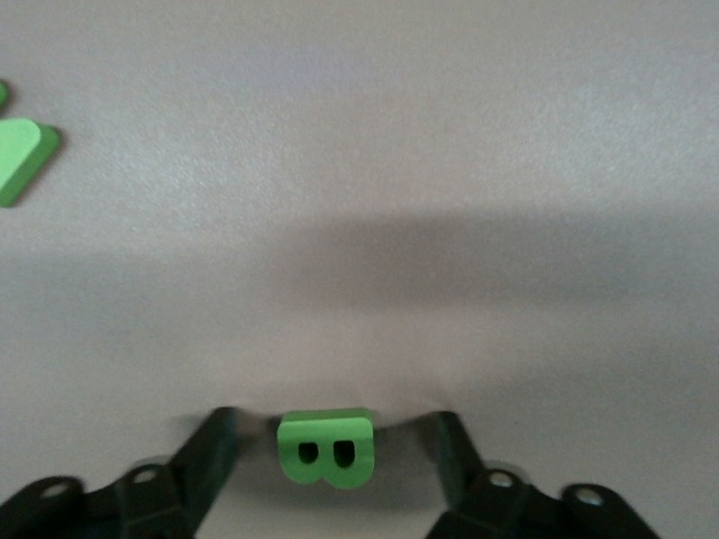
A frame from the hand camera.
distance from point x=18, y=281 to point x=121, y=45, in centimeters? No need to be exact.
About 8 cm

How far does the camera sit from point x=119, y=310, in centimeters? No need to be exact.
About 14 cm

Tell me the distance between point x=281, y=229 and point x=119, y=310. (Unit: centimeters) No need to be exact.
About 6 cm

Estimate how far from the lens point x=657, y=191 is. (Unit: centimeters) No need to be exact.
About 14 cm

